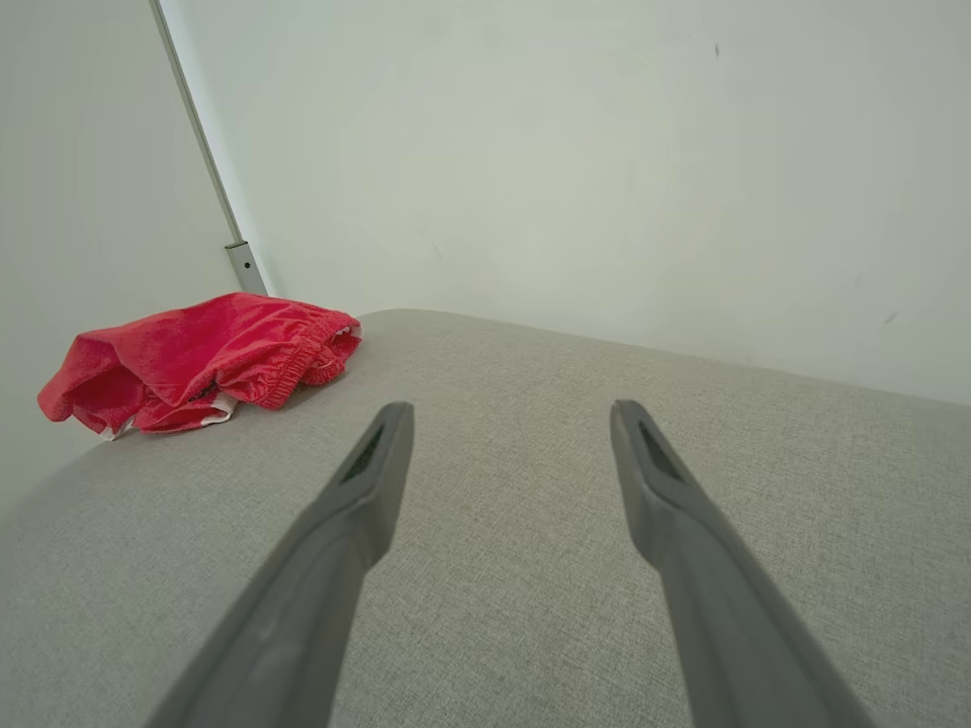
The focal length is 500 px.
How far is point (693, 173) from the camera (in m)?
0.493
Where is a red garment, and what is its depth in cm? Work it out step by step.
Position in the image: (250, 345)
Opposite edges: (185, 309), (213, 421)
Size in the image = sqrt((213 - 185)^2 + (421 - 309)^2) = 115 px
Physical size ≈ 10.1 cm
Distance from the camera = focal length * physical size / size in the image = 500 * 10.1 / 115 = 43.9 cm
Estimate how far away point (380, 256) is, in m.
0.799
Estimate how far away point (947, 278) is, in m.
0.416
